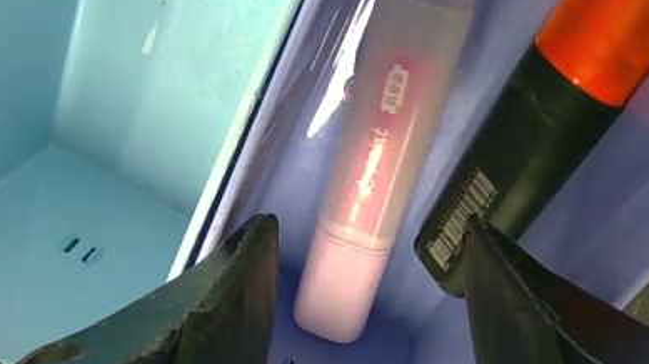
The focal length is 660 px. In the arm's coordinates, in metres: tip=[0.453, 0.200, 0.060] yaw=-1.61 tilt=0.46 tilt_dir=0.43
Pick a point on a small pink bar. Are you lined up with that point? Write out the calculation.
Small pink bar: at (377, 157)
Going straight down, the gripper lands at: (392, 174)
Gap right in the picture ≈ -0.003 m
Gap up in the picture ≈ 0.005 m
Picture right, in the arm's axes = (cos(yaw), sin(yaw)) = (cos(-1.61), sin(-1.61)) = (-0.039, -0.999)
Picture up, in the arm's axes = (-sin(yaw), cos(yaw)) = (0.999, -0.039)
Move = gap right × picture right + gap up × picture up = -0.003 × (-0.039, -0.999) + 0.005 × (0.999, -0.039) = (0.005, 0.003) m
Target = tip + move = (0.453, 0.200) + (0.005, 0.003) = (0.458, 0.203) m
Distance to move = √(0.005² + 0.003²) = 0.006 m
Lined up (within 0.02 m)? 0.006 < 0.02, so yes
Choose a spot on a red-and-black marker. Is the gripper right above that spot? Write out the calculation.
Red-and-black marker: at (569, 99)
Going straight down, the gripper lands at: (392, 174)
Gap right in the picture ≈ 0.043 m
Gap up in the picture ≈ 0.026 m
Picture right, in the arm's axes = (cos(yaw), sin(yaw)) = (cos(-1.61), sin(-1.61)) = (-0.039, -0.999)
Picture up, in the arm's axes = (-sin(yaw), cos(yaw)) = (0.999, -0.039)
Move = gap right × picture right + gap up × picture up = 0.043 × (-0.039, -0.999) + 0.026 × (0.999, -0.039) = (0.024, -0.044) m
Target = tip + move = (0.453, 0.200) + (0.024, -0.044) = (0.477, 0.156) m
Distance to move = √(0.024² + (-0.044)²) = 0.050 m
Lined up (within 0.02 m)? 0.050 ≥ 0.02, so no
